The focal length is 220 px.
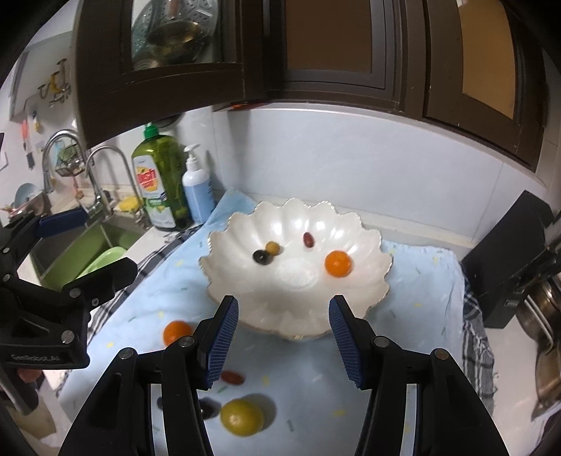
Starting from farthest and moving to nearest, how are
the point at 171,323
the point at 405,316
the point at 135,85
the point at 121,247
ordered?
the point at 121,247, the point at 405,316, the point at 171,323, the point at 135,85

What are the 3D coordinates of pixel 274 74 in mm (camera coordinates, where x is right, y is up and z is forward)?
(-23, 395, 401)

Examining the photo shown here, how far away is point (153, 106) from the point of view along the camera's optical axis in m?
0.19

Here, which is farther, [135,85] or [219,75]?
[219,75]

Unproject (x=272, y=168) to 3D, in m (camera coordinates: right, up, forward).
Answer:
(-0.021, 0.144, 0.410)

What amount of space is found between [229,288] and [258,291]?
45 millimetres

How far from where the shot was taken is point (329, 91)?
1.292ft

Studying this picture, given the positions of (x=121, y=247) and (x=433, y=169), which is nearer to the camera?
(x=433, y=169)

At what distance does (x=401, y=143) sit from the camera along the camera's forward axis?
0.978 ft

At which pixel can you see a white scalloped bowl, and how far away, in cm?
(224,242), 35.6 cm

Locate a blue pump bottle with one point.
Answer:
(196, 188)

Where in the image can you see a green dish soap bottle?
(160,182)

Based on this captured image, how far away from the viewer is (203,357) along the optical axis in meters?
0.07

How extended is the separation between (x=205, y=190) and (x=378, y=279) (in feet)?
1.21

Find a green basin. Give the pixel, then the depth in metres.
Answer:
(100, 261), 0.569 metres

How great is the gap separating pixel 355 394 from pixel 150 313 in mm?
320

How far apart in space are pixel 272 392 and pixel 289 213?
0.31 meters

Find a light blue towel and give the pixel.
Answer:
[168,284]

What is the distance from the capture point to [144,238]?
45.6 centimetres

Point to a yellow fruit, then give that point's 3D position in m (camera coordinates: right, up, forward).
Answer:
[242,416], at (-0.040, -0.173, 0.158)

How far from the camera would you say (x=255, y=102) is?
37.6 centimetres

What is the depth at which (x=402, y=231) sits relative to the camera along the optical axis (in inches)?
15.18

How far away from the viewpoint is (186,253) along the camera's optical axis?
40.0 cm
